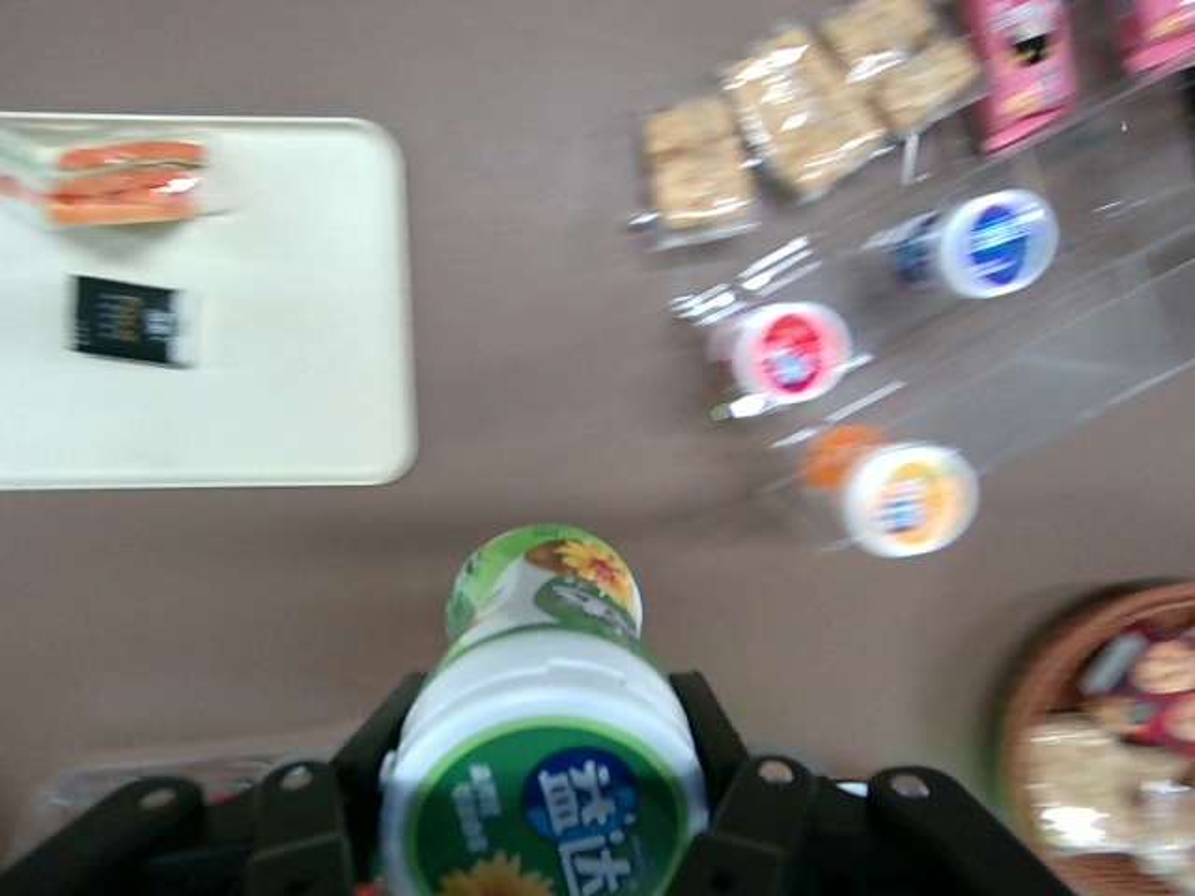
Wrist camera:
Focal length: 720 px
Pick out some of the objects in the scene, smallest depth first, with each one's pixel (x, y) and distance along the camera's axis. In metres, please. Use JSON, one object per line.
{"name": "white lidded cup", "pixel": [548, 753], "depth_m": 0.112}
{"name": "white lidded cup", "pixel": [899, 499], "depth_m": 0.343}
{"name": "white lidded cup", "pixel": [994, 245], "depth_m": 0.385}
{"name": "white lidded cup", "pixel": [779, 351], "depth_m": 0.389}
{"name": "packaged sandwich", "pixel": [56, 176], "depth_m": 0.421}
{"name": "pink snack package", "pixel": [1026, 49], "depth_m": 0.467}
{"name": "clear wrapped snack", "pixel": [702, 187], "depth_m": 0.483}
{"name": "clear wrapped snack", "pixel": [899, 55], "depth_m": 0.486}
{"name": "clear wrapped snack", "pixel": [794, 105], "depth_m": 0.495}
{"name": "black packet", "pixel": [112, 320], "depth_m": 0.503}
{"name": "white tray", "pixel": [303, 376], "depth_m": 0.541}
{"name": "brown wicker basket", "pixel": [1042, 684], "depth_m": 0.583}
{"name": "clear wrapped snack", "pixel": [1080, 786], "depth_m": 0.599}

